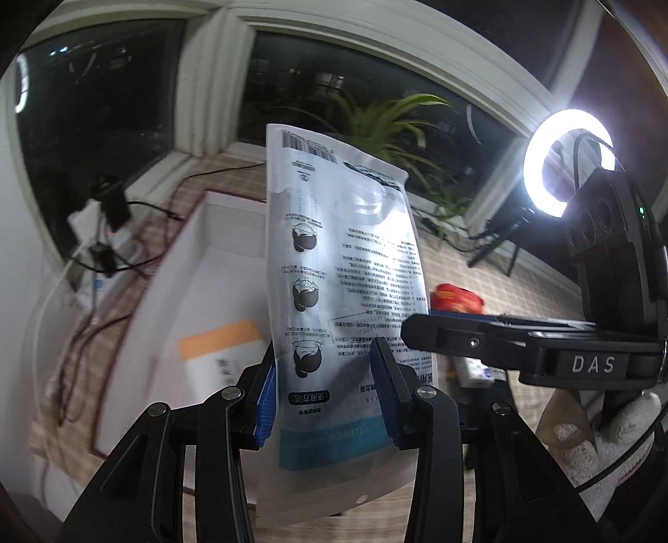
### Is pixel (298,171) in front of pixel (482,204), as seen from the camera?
Yep

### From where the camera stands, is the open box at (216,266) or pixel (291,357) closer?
Pixel (291,357)

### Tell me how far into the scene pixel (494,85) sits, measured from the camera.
31.6 cm

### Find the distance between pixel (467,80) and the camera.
32.8 cm

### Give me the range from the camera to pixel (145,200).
35.4 cm

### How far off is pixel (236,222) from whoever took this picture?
31.6 cm

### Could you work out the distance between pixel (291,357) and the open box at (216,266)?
27.6 cm

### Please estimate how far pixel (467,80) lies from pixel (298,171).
46.6 cm

